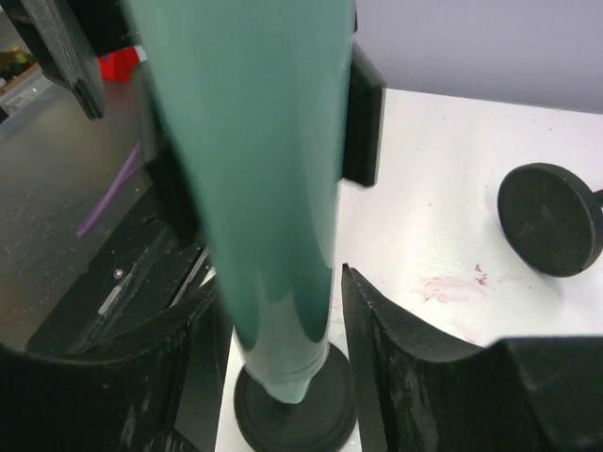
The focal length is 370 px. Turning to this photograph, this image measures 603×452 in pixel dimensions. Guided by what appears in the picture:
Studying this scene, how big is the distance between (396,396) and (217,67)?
0.063m

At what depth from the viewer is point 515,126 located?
505 mm

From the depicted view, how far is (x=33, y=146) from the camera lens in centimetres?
61.6

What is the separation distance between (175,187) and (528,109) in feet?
1.925

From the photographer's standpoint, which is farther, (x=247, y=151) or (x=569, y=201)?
(x=569, y=201)

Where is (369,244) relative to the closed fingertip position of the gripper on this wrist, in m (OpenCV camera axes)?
(0.080, -0.001, 0.269)

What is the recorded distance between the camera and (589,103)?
54.2cm

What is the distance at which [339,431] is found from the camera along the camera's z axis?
0.299 m

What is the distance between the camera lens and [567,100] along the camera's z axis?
0.550 metres

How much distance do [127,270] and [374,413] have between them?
0.416m

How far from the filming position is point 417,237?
0.416 metres

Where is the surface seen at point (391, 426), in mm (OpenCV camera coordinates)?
(16, 36, 67)

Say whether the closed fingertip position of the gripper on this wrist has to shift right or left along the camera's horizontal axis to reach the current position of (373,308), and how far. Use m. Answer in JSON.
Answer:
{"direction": "right", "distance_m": 0.025}

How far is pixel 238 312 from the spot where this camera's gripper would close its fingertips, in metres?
0.035

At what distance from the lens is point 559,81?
536mm

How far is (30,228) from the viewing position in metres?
0.497

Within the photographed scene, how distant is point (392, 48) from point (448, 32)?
3.38 inches

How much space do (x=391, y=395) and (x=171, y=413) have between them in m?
0.044

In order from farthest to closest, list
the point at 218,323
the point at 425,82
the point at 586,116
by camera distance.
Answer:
the point at 425,82, the point at 586,116, the point at 218,323

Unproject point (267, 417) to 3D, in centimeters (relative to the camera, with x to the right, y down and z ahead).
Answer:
(-3.1, 16.1, 31.2)

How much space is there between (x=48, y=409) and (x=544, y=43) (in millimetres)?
654

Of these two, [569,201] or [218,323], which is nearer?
[218,323]

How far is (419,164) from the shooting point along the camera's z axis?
48.3 centimetres

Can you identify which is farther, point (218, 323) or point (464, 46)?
point (464, 46)

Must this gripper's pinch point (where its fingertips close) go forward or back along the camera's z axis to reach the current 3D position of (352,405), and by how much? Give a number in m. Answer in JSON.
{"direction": "forward", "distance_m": 0.159}

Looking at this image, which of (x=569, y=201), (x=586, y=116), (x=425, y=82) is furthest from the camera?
(x=425, y=82)

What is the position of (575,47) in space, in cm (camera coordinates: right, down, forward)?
(37.0, -24.7, 49.9)
